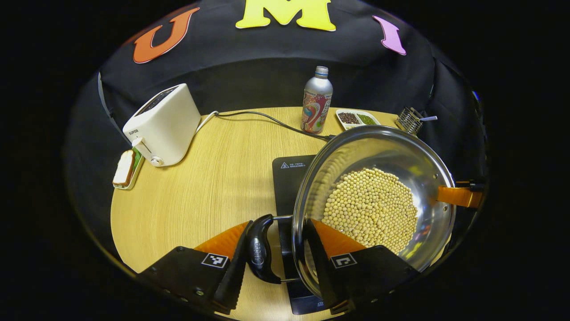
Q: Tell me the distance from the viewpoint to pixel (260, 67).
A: 0.373 metres
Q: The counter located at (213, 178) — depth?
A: 0.278 metres
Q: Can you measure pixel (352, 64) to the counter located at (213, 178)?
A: 0.639 metres
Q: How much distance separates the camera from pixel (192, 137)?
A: 0.344 metres
